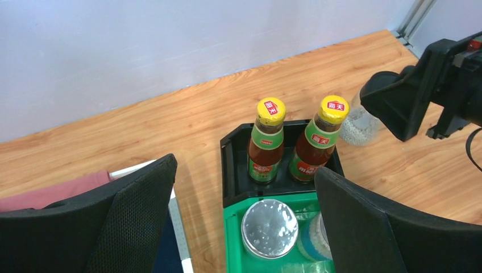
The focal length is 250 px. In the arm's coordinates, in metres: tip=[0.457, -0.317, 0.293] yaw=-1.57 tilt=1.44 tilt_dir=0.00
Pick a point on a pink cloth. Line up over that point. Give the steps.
Pink cloth: pixel (36, 199)
Where the gripper would land: (246, 220)
Gap right in the image ~ -0.281 m
Gap up in the image ~ 0.037 m
Image right, in the arm's axes = (cos(yaw), sin(yaw)) = (cos(-1.57), sin(-1.57)) = (0.001, -1.000)
Image up, in the arm's axes = (-sin(yaw), cos(yaw)) = (1.000, 0.001)
Move = gap right * image right + gap up * image up = -0.281 * (0.001, -1.000) + 0.037 * (1.000, 0.001) = (0.037, 0.281) m
New position = tip + move = (0.457, -0.317) + (0.037, 0.281) = (0.494, -0.036) m
Length of the move = sqrt(0.037**2 + 0.281**2) = 0.283 m
Already lined up (within 0.02 m)? 0.283 >= 0.02, so no
